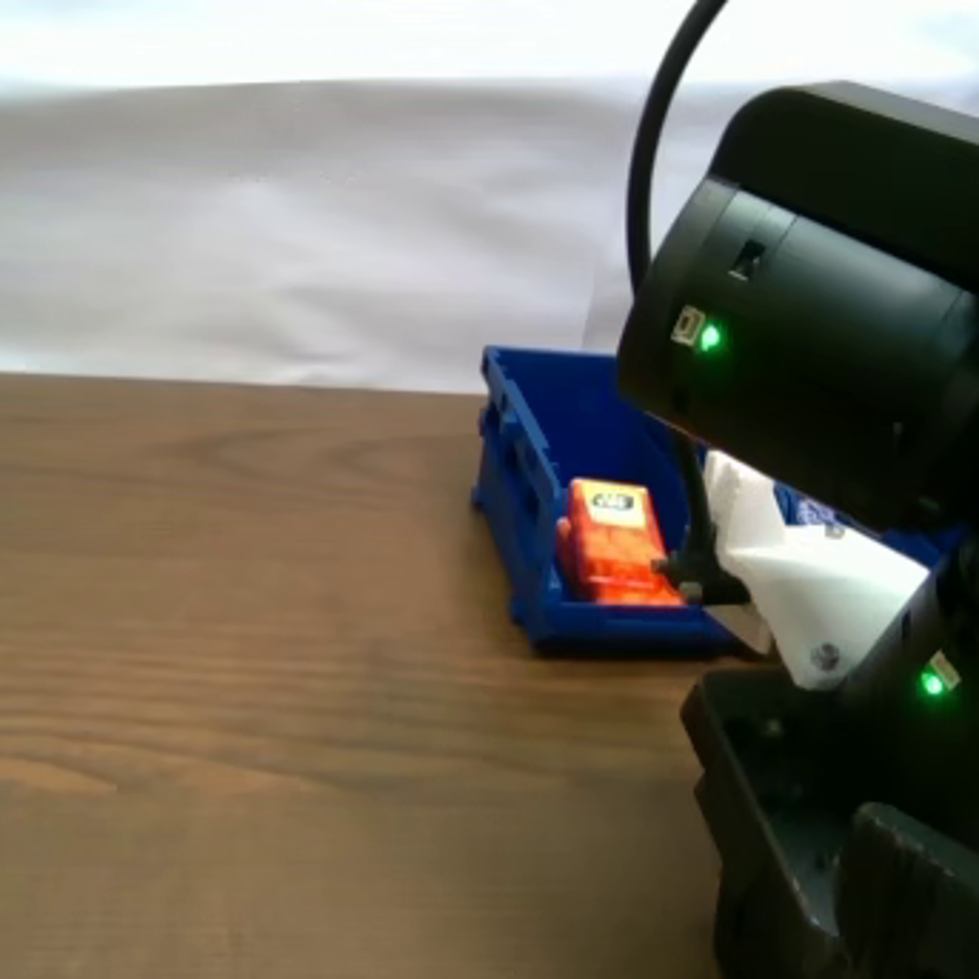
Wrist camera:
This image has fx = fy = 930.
What is the true 3D distance from the white sheet at column 261, row 189 to the orange pack at column 609, row 543? Tell me briefly.
Best guess: 12.2 in.

Tell me which of the white sheet and the orange pack is more distant from the lens. Tell me briefly.
Looks like the white sheet.

the orange pack, width
Tell me briefly.
1.7 in

